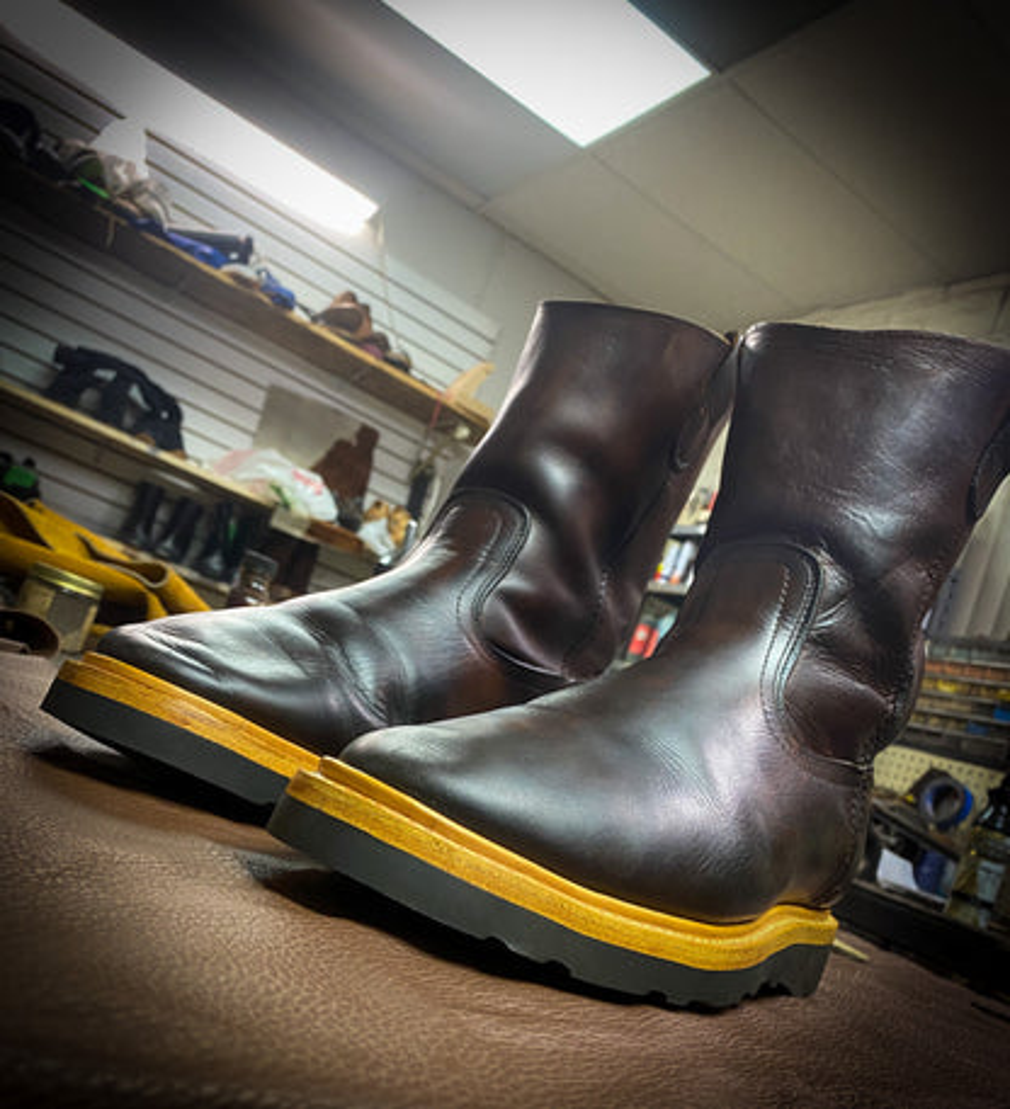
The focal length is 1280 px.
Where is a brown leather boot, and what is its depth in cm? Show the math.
Position in the image: (457, 586)
Opposite edges: (161, 760), (729, 387)
Size in the image = sqrt((729 - 161)^2 + (760 - 387)^2) = 680 px
Real size: about 38.6 cm
Depth = focal length * real size / size in the image = 1280 * 38.6 / 680 = 72.7 cm
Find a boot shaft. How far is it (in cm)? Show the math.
Position in the image: (593, 471)
Opposite edges: (535, 666), (642, 311)
Size in the image = sqrt((642 - 535)^2 + (666 - 311)^2) = 371 px
Real size: about 22.0 cm
Depth = focal length * real size / size in the image = 1280 * 22.0 / 371 = 75.9 cm
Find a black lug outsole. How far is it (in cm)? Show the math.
Position in the image: (530, 928)
Opposite edges: (268, 826), (812, 991)
Size in the image = sqrt((812 - 268)^2 + (991 - 826)^2) = 568 px
Real size: about 23.8 cm
Depth = focal length * real size / size in the image = 1280 * 23.8 / 568 = 53.6 cm
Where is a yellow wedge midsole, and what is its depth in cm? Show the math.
Position in the image: (549, 886)
Opposite edges: (287, 789), (826, 945)
Size in the image = sqrt((826 - 287)^2 + (945 - 789)^2) = 561 px
Real size: about 23.8 cm
Depth = focal length * real size / size in the image = 1280 * 23.8 / 561 = 54.3 cm
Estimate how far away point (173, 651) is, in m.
0.63
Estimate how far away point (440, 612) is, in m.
0.70
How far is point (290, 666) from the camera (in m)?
0.65
